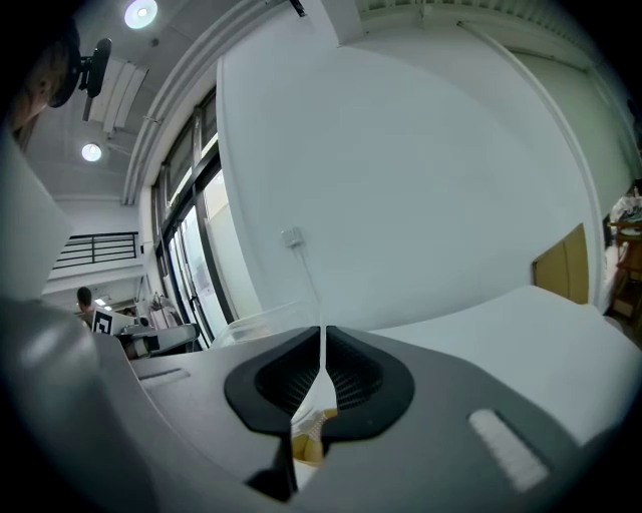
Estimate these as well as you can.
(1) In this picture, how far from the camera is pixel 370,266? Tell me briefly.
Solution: That's 63.4 centimeters.
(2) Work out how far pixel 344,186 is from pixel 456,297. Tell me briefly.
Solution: Looks like 69.1 centimeters.
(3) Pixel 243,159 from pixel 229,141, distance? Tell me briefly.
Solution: That's roughly 30.4 centimeters.
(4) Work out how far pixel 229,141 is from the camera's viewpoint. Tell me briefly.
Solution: Its depth is about 89.2 centimeters.
